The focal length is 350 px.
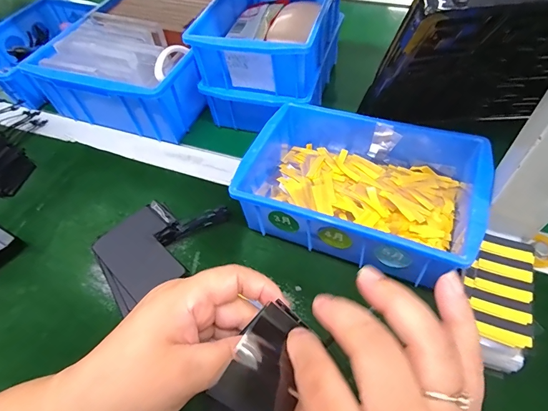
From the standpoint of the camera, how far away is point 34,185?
412 mm

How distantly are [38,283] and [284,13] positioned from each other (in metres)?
0.40

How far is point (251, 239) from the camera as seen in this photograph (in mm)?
345

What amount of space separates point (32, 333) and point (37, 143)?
0.844ft

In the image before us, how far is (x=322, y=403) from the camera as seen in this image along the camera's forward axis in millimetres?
138

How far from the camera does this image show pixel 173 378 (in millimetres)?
169

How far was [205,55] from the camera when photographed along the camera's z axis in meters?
0.36

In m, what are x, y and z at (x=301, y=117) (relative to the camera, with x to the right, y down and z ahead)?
(0.029, -0.092, 0.368)

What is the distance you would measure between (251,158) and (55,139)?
302 mm

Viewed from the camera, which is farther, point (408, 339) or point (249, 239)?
point (249, 239)

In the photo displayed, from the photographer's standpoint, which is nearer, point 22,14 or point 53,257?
point 53,257

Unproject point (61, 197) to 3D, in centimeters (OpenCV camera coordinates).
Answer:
(-24.1, -1.0, 39.9)

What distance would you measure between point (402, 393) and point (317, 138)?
0.29 m

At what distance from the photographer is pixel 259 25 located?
407mm

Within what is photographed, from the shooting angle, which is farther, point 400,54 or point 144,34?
point 144,34

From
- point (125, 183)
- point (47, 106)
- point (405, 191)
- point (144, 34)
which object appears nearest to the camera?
point (405, 191)

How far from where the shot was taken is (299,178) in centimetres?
34.8

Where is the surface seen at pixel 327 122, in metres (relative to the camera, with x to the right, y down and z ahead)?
(0.056, -0.087, 0.370)

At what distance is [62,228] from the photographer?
372 millimetres

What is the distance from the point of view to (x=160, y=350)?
0.17 metres

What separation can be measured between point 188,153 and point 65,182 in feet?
0.47

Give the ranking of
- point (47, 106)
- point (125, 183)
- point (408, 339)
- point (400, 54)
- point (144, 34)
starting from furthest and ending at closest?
point (47, 106) > point (144, 34) > point (125, 183) > point (400, 54) > point (408, 339)

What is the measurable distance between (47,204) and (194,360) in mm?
316
